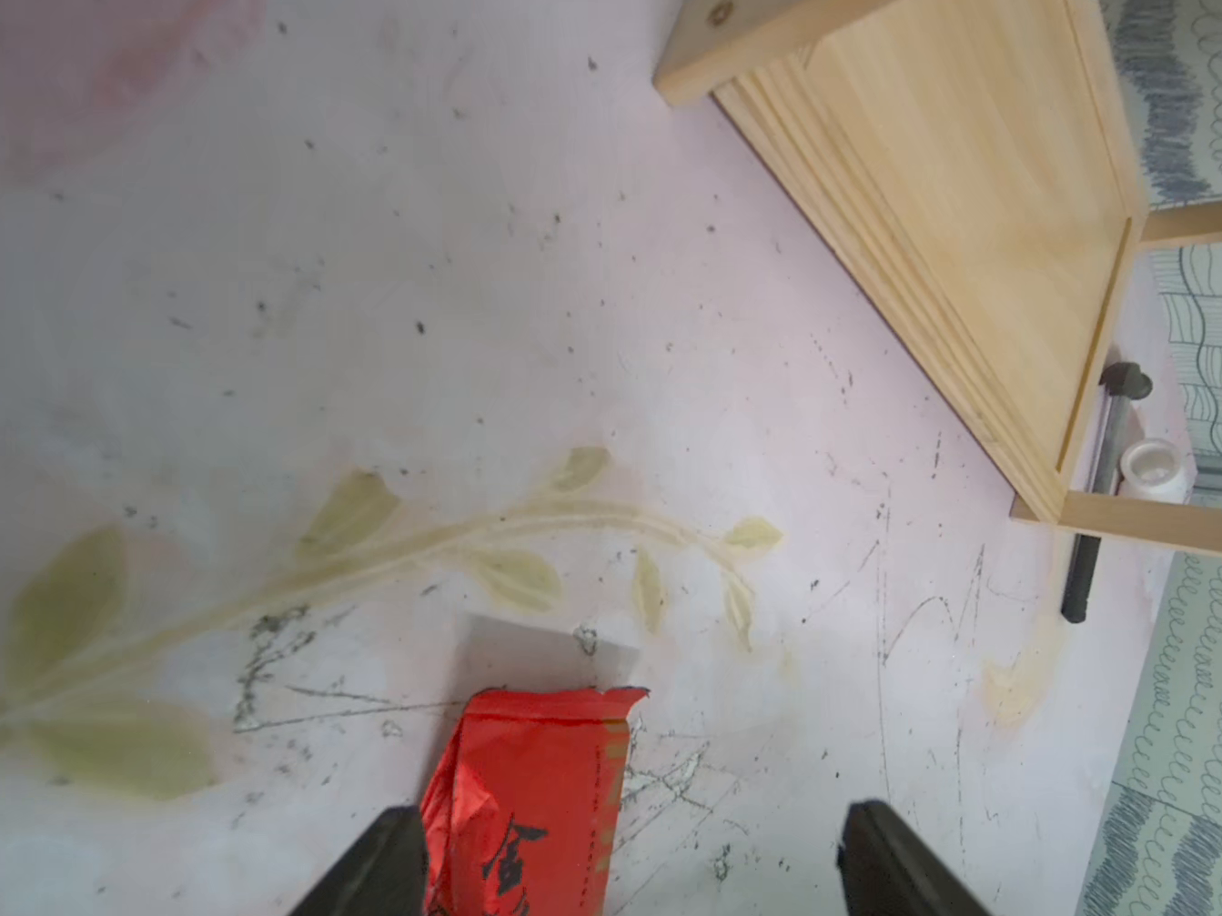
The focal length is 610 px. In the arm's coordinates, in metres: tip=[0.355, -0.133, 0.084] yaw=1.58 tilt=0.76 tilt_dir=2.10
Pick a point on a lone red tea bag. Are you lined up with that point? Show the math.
Lone red tea bag: at (527, 860)
Going straight down, the gripper lands at: (474, 706)
Gap right in the picture ≈ 0.007 m
Gap up in the picture ≈ -0.034 m
Picture right, in the arm's axes = (cos(yaw), sin(yaw)) = (cos(1.58), sin(1.58)) = (-0.009, 1.000)
Picture up, in the arm's axes = (-sin(yaw), cos(yaw)) = (-1.000, -0.009)
Move = gap right * picture right + gap up * picture up = 0.007 * (-0.009, 1.000) + (-0.034) * (-1.000, -0.009) = (0.034, 0.007) m
New position = tip + move = (0.355, -0.133) + (0.034, 0.007) = (0.389, -0.126) m
Length of the move = sqrt(0.034^2 + 0.007^2) = 0.035 m
Lined up (within 0.02 m)? 0.035 >= 0.02, so no
